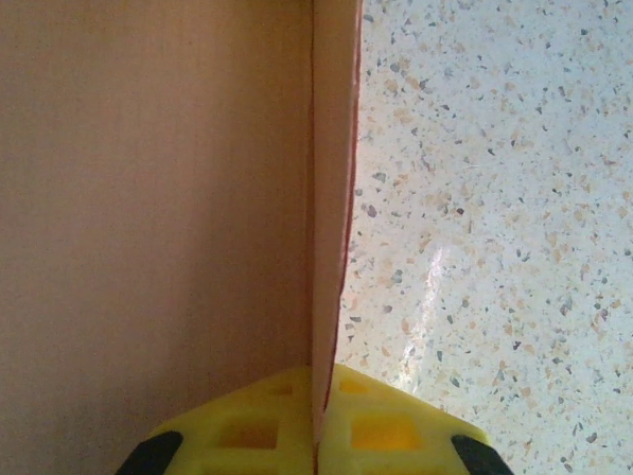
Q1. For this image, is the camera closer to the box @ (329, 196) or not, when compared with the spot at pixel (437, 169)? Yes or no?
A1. yes

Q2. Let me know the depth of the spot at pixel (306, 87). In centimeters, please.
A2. 10.6

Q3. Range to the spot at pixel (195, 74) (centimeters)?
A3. 9.8

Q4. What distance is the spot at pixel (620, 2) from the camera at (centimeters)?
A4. 14.8

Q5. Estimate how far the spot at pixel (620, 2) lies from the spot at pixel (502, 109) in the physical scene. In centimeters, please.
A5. 7.2

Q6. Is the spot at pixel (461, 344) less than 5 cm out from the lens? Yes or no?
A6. no

